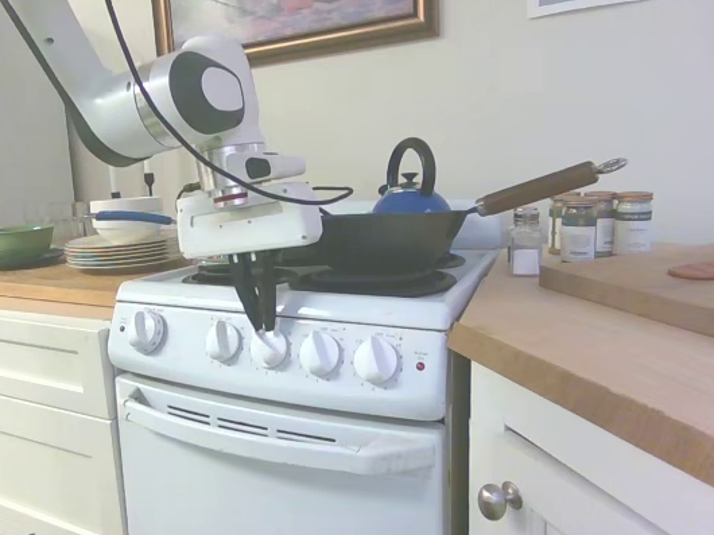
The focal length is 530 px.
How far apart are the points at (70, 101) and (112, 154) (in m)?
0.07
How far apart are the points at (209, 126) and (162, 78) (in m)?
0.06
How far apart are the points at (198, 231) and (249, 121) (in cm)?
15.3
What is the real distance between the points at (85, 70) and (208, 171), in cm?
16.6
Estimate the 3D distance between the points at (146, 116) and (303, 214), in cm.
19.3
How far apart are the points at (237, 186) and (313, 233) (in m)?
0.10
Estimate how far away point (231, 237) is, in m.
0.65
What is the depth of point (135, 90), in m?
0.54
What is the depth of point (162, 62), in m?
0.53
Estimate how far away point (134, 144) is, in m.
0.57
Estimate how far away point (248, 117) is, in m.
0.62
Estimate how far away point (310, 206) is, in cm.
60.0
